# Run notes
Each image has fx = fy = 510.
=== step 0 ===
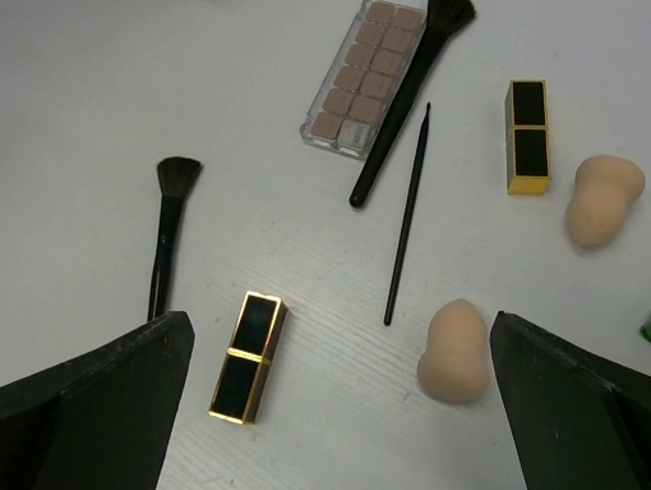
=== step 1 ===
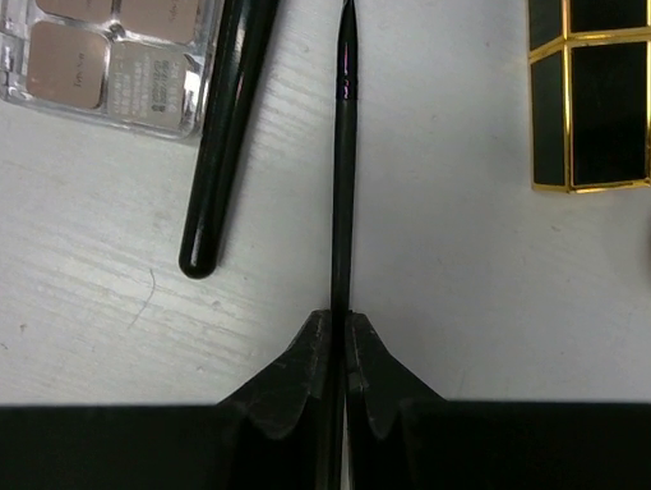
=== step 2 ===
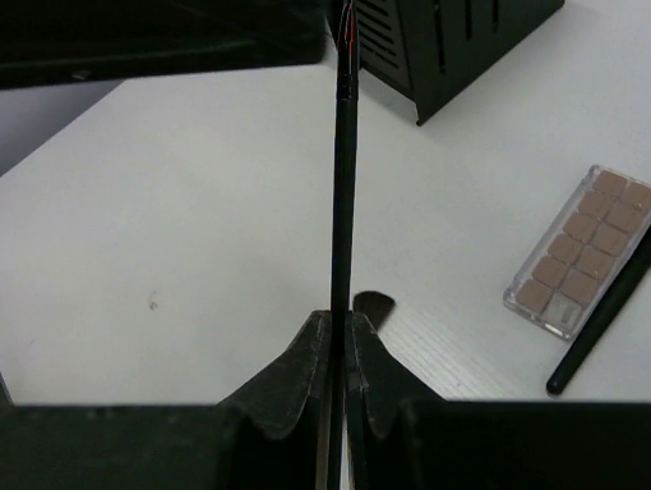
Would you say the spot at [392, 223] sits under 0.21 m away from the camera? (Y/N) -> N.
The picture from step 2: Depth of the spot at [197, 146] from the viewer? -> Around 0.505 m.
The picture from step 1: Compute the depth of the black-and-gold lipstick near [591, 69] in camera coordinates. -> Around 0.120 m.
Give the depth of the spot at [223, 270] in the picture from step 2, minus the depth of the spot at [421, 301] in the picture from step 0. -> 0.112 m.
